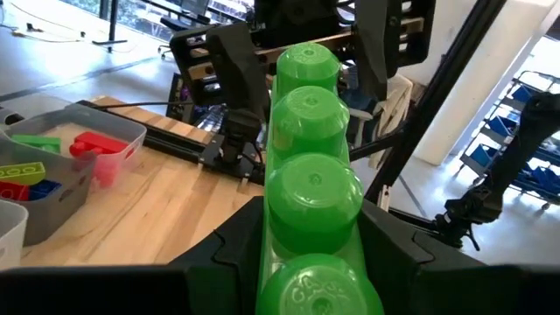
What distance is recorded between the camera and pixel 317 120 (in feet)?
0.304

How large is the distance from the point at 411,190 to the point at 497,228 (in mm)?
1027

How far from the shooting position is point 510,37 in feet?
11.107

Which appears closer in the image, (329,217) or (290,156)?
(329,217)

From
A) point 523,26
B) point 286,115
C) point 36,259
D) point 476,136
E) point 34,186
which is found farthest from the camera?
point 476,136

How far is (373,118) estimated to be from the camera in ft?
7.463

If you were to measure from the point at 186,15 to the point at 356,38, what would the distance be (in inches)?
173.56

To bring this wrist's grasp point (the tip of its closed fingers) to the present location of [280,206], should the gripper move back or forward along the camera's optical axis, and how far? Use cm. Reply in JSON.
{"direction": "back", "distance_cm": 3.4}

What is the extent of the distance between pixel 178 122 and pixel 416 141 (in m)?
0.621

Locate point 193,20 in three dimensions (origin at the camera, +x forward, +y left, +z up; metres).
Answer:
(3.913, 1.222, 1.941)

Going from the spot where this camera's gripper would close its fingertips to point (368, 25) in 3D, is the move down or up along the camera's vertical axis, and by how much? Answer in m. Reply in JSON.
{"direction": "up", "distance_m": 0.100}

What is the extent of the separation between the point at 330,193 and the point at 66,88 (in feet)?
10.362

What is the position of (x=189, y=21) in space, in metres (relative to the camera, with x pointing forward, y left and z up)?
(3.987, 1.307, 1.966)

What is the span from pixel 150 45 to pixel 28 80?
81.16 inches

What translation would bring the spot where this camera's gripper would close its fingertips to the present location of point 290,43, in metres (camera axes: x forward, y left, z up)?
(0.094, 0.004, 0.103)

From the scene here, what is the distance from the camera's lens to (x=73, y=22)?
12.373 feet

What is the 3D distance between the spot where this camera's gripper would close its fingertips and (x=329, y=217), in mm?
37

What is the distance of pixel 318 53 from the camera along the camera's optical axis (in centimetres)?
11.5

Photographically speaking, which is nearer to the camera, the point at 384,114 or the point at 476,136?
the point at 384,114

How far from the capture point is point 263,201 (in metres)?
0.099

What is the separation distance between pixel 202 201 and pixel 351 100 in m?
1.903

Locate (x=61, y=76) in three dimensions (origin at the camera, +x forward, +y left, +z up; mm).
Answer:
(2685, 2108, 802)

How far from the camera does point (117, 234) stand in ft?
1.373

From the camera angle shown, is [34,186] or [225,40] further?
[34,186]

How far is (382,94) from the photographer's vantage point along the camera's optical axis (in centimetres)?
14.7

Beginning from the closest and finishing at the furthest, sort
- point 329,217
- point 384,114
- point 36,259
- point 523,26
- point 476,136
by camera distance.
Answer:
1. point 329,217
2. point 36,259
3. point 384,114
4. point 523,26
5. point 476,136

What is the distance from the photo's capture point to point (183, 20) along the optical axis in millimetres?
3995
